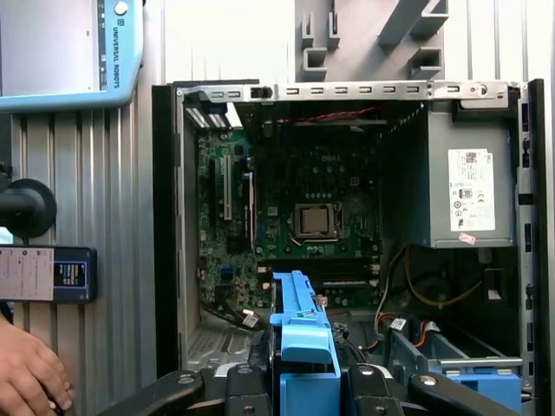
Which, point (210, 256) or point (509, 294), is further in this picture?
point (210, 256)

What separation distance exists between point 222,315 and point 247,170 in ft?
0.58

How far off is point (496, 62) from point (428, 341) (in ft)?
1.29

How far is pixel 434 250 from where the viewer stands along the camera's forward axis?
475 millimetres

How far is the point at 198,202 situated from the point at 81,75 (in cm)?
22.9

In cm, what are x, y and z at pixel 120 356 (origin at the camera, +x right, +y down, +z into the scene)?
(-22.3, 20.5, 48.1)

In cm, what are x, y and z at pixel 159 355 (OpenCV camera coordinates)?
(-10.6, 13.0, 30.7)

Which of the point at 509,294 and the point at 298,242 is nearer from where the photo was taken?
the point at 509,294

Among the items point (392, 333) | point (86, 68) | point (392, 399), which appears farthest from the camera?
point (86, 68)

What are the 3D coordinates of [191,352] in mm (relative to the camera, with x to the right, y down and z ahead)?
(-93, 151, 366)

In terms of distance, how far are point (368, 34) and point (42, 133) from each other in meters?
0.48

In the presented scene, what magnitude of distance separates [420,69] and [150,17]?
380mm

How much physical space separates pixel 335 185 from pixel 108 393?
0.43 meters

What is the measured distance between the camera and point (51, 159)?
1.584 ft

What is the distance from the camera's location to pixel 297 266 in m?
0.46

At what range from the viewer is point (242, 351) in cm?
36.7

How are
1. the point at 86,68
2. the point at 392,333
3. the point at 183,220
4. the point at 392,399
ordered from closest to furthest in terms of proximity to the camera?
the point at 392,399 → the point at 183,220 → the point at 392,333 → the point at 86,68

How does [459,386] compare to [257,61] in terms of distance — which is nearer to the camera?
[459,386]

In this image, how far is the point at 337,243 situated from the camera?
0.47 metres

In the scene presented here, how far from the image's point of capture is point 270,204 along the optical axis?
466mm

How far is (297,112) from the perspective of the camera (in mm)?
336

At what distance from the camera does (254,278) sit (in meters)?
0.46

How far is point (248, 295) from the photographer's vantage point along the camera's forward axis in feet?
1.52
